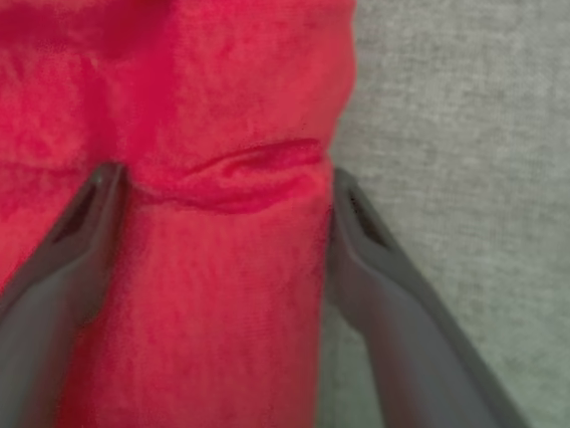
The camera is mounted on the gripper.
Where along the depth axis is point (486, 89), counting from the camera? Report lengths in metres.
About 0.095 m.
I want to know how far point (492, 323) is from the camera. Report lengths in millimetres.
About 91 mm.
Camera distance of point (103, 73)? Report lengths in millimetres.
It's about 99 mm away.
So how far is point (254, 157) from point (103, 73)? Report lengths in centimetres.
About 3.9 cm apart.
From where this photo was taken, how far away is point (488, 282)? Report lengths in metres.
Its depth is about 0.091 m.
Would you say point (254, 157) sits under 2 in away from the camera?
No.
